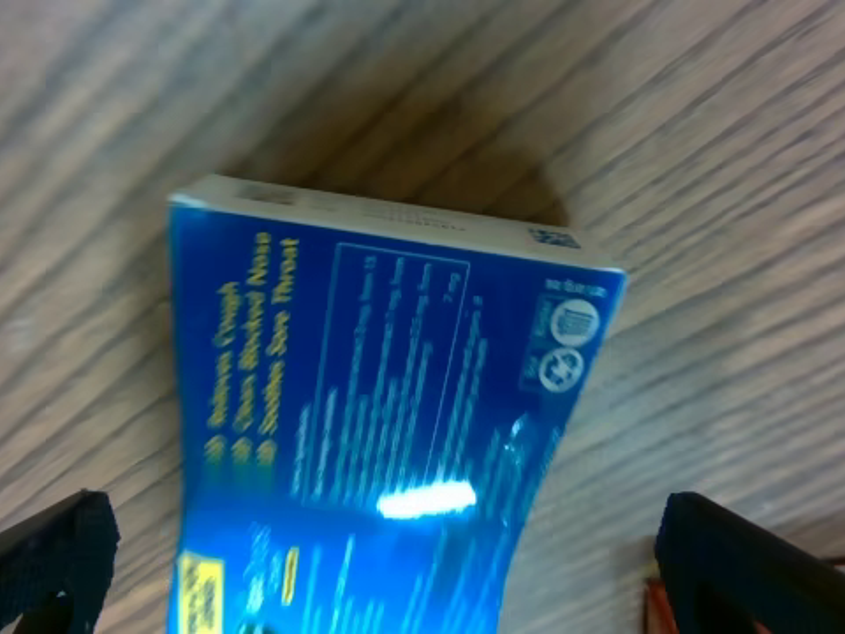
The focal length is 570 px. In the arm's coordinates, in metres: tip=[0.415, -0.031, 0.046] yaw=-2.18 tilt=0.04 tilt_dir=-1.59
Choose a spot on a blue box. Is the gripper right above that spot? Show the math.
Blue box: at (389, 326)
Going straight down, the gripper lands at: (375, 452)
Offset right in the image ≈ 0.002 m
Offset up in the image ≈ 0.026 m
Image right, in the arm's axes = (cos(yaw), sin(yaw)) = (cos(-2.18), sin(-2.18)) = (-0.572, -0.820)
Image up, in the arm's axes = (-sin(yaw), cos(yaw)) = (0.820, -0.572)
Move = offset right × image right + offset up × image up = 0.002 × (-0.572, -0.820) + 0.026 × (0.820, -0.572) = (0.020, -0.017) m
New position = tip + move = (0.415, -0.031) + (0.020, -0.017) = (0.435, -0.048) m
Length of the move = √(0.020² + (-0.017)²) = 0.026 m
Lined up (within 0.02 m)? 0.026 ≥ 0.02, so no
